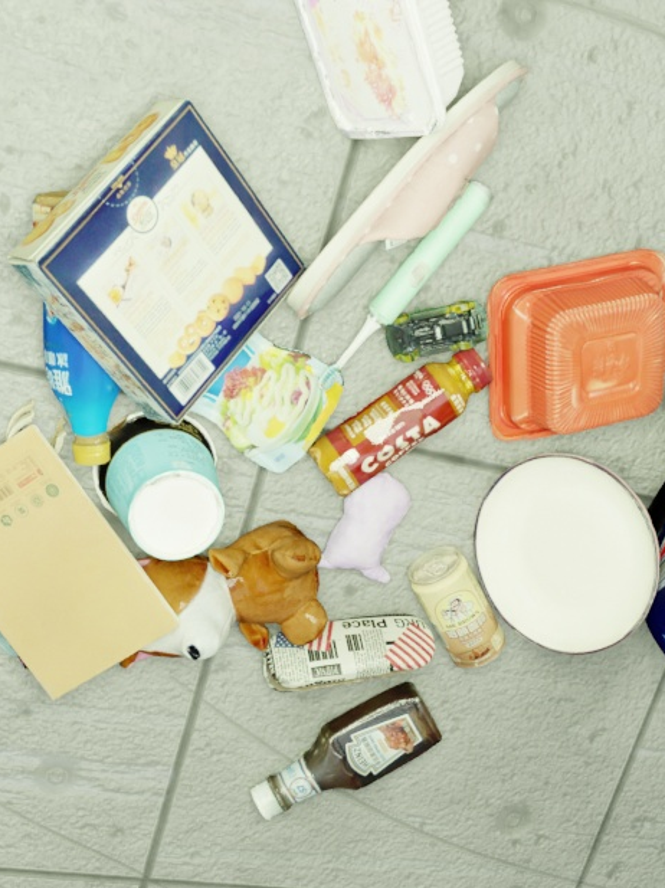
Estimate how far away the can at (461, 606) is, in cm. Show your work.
Edge pixels: (427, 552), (486, 663)
True span ≈ 12.3 cm
Span in the image = √((486 - 427)² + (663 - 552)²) = 126 px
Focal length ≈ 1320 px
Depth = focal length · true span / span in the image = 1320 · 12.3 / 126 = 128.9 cm
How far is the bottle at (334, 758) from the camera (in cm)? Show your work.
Edge pixels: (255, 808), (427, 707)
True span ≈ 20.0 cm
Span in the image = √((427 - 255)² + (808 - 707)²) = 199 px
Depth = focal length · true span / span in the image = 1320 · 20.0 / 199 = 132.7 cm
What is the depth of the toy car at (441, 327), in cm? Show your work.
Edge pixels: (386, 342), (485, 319)
True span ≈ 9.1 cm
Span in the image = √((485 - 386)² + (342 - 319)²) = 102 px
Depth = focal length · true span / span in the image = 1320 · 9.1 / 102 = 117.8 cm
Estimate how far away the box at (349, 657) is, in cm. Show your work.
Edge pixels: (263, 664), (434, 637)
True span ≈ 16.4 cm
Span in the image = √((434 - 263)² + (664 - 637)²) = 173 px
Depth = focal length · true span / span in the image = 1320 · 16.4 / 173 = 125.1 cm
